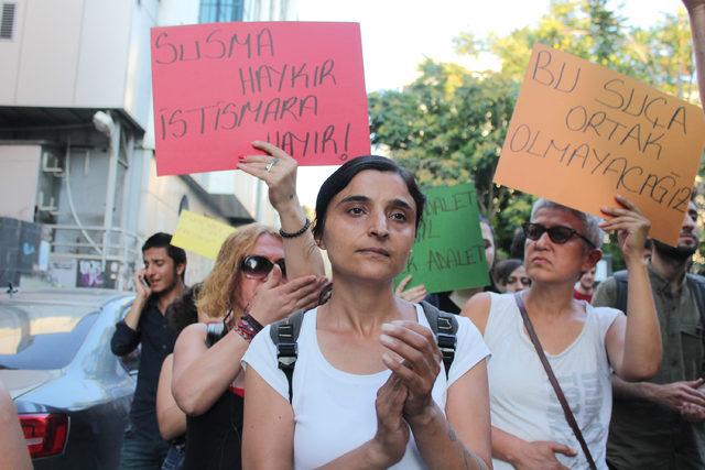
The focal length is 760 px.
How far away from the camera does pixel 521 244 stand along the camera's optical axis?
4176 millimetres

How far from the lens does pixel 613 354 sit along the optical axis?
2.81 meters

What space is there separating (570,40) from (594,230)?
20.1 m

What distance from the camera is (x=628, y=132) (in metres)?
3.06

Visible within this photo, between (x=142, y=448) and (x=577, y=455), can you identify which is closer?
(x=577, y=455)

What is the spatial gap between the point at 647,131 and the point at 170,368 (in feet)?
7.09

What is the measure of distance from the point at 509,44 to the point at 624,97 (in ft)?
72.4

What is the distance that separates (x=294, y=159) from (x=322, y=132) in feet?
0.49

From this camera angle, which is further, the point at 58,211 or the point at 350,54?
the point at 58,211

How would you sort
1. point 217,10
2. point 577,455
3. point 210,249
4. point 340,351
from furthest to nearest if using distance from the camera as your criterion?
1. point 217,10
2. point 210,249
3. point 577,455
4. point 340,351

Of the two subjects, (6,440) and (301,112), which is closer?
(6,440)

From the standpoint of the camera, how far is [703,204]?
13.6 m

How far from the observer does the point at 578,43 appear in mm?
21172

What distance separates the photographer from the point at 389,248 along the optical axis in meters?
2.04

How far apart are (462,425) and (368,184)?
70 cm

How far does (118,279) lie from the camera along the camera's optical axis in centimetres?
1688

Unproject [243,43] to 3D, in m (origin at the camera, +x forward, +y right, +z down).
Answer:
(2.86, -0.41, -0.73)

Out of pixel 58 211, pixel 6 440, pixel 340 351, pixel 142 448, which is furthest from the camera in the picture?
pixel 58 211

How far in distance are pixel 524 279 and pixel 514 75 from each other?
19.1m

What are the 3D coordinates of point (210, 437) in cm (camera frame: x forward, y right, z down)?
(256, -48, 69)

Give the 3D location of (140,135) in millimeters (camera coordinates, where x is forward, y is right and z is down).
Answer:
(18656, -5234, -2447)

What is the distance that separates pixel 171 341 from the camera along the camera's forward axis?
4188 millimetres

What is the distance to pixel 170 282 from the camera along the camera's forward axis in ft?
16.1
